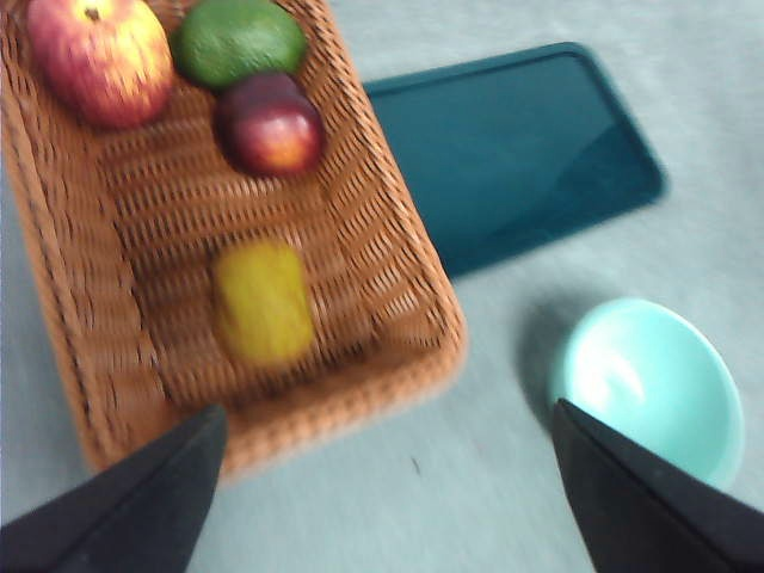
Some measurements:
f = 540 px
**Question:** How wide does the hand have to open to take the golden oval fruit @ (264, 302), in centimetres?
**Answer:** 5.0 centimetres

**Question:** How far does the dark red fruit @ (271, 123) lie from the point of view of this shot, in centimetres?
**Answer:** 31.0 centimetres

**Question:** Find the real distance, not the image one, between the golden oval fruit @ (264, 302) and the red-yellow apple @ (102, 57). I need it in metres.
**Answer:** 0.154 metres

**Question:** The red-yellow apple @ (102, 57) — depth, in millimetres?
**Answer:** 285 millimetres

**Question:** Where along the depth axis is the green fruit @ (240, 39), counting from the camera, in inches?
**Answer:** 12.9 inches

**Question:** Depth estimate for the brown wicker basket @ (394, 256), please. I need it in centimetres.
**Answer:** 32.5 centimetres

